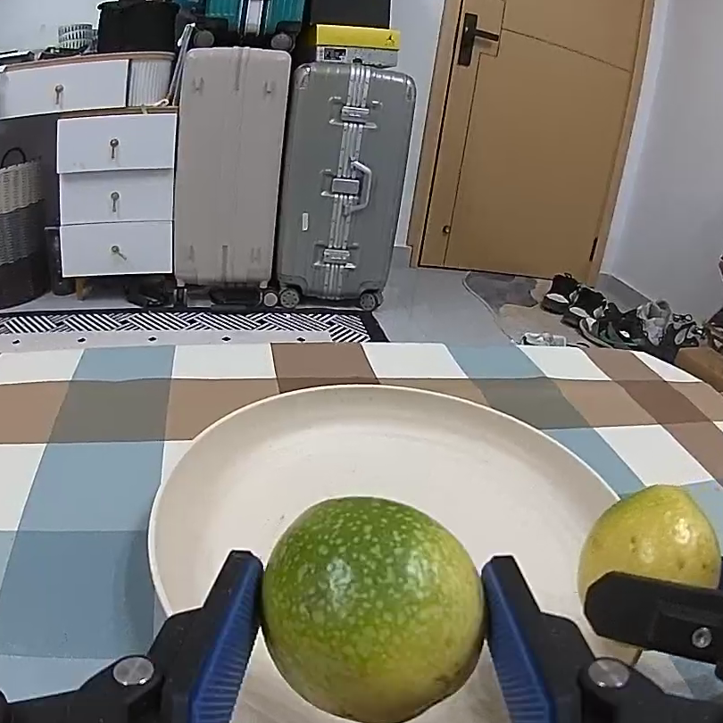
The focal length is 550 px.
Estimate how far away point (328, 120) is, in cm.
148.0
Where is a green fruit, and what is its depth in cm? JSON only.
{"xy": [374, 610], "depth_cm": 9.3}
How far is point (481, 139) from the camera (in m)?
2.128
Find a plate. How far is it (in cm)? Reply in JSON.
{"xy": [387, 436], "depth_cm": 31.5}
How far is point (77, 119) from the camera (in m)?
1.313
